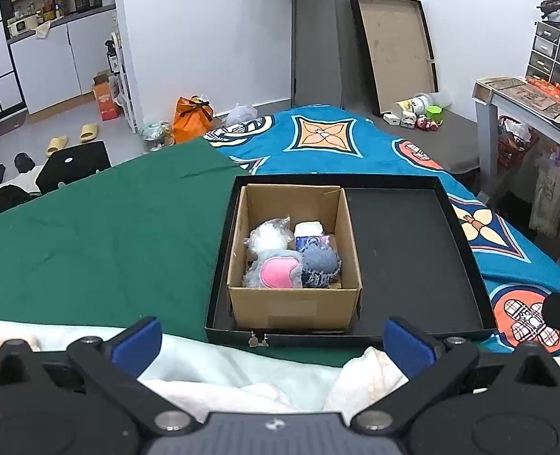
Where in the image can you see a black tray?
(407, 252)

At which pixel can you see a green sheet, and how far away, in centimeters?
(83, 248), 58.9 centimeters

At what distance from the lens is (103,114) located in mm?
2067

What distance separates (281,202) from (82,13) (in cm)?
268.2

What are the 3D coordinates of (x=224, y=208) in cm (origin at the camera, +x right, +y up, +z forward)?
(-10.7, 3.7, 66.5)

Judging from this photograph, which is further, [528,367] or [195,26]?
[195,26]

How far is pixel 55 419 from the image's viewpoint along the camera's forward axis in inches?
1.94

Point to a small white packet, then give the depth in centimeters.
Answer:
[307,229], 54.7 centimeters

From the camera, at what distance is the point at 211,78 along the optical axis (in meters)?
1.743

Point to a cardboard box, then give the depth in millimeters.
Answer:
[293,310], 407 millimeters

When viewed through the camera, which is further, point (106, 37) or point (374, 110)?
point (106, 37)

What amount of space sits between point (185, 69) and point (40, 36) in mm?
1507

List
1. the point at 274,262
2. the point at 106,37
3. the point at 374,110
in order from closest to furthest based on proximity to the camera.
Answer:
the point at 274,262
the point at 374,110
the point at 106,37

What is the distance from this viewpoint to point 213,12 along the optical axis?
1.516m

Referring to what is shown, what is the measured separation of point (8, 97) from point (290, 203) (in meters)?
3.330

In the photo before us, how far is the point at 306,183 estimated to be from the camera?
68.1 cm

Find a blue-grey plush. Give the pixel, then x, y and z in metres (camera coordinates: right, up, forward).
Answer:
(319, 264), at (0.055, -0.051, 0.477)

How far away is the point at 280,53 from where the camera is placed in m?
1.862

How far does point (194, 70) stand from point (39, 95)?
162.8 cm

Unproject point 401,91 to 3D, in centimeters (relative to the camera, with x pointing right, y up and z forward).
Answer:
(42.2, 47.0, 108.1)

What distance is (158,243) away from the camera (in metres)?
0.596

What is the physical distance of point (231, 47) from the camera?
168.7 centimetres
